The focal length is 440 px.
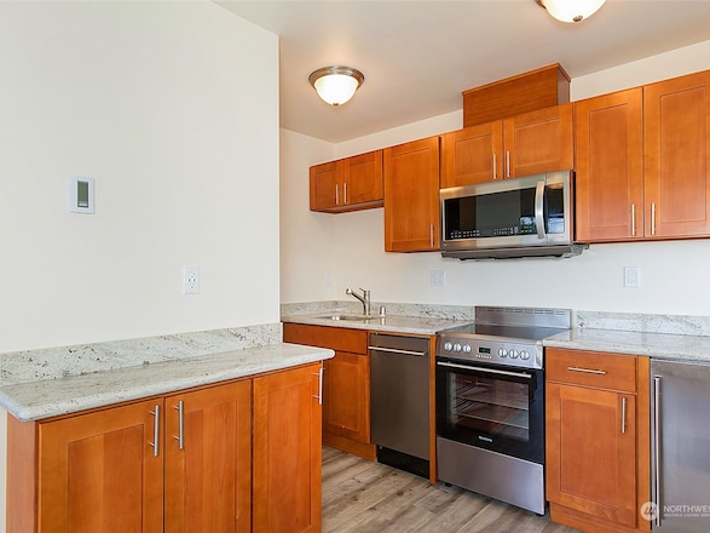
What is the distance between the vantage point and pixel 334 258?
13.5ft

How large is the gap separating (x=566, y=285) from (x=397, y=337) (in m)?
1.13

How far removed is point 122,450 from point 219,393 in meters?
0.36

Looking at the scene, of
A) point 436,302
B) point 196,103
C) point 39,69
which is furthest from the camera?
point 436,302

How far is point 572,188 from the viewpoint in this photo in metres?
2.44

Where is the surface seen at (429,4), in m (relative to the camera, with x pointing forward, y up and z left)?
(2.01, 1.20, -0.34)

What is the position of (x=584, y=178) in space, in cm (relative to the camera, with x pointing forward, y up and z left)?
(243, 48, -126)

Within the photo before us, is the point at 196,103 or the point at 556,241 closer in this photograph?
the point at 196,103

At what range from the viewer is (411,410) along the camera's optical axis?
2.78 m

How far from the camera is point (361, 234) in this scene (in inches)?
156

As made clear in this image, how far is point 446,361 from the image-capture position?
263cm

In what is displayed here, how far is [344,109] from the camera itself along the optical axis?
332 centimetres

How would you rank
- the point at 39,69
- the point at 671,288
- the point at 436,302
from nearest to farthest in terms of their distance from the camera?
the point at 39,69 < the point at 671,288 < the point at 436,302

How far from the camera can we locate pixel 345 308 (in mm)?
4081

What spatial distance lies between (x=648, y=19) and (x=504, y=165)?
944 mm

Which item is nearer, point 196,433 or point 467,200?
point 196,433

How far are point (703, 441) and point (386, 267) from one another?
236 centimetres

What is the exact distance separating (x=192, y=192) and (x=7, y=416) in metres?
1.05

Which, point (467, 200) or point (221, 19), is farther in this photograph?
point (467, 200)

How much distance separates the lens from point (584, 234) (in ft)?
8.00

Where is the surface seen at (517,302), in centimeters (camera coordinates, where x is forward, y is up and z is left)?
(302, -25, -111)

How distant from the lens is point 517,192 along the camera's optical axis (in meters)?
2.60

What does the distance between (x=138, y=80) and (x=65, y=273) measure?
0.82m
